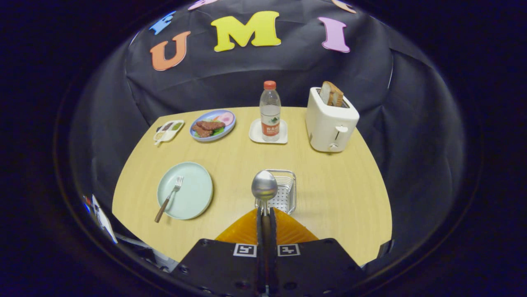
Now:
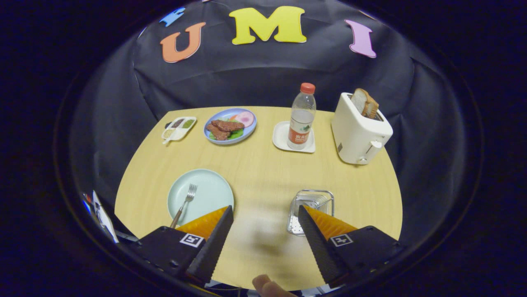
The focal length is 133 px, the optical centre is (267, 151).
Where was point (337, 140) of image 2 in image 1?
[309, 131]
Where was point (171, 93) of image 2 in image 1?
[161, 99]
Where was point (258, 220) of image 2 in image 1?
[235, 205]
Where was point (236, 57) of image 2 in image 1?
[219, 63]
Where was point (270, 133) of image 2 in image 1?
[247, 129]
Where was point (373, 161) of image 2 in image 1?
[347, 149]
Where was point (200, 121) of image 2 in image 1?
[187, 124]
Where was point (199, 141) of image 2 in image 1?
[185, 140]
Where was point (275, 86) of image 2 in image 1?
[254, 87]
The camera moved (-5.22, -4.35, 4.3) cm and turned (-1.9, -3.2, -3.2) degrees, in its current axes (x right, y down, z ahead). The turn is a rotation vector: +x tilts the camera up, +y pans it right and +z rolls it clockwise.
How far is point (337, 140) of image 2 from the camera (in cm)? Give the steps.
Match in image 1: (309, 131)
Lens distortion: too large to triangulate
Depth by eye ≈ 38.5 cm
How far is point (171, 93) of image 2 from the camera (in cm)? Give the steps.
Match in image 1: (161, 99)
Lens distortion: too large to triangulate
Depth by eye ≈ 62.0 cm
